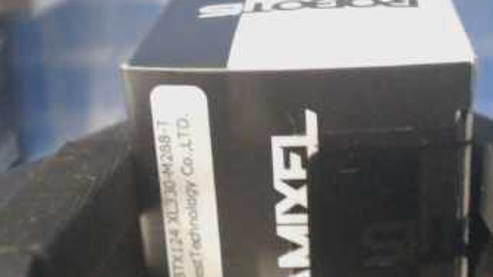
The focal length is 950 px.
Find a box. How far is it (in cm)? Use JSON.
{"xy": [301, 101], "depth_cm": 12.3}
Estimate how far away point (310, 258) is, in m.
0.132
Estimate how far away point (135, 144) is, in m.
0.129
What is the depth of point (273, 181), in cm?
12.8
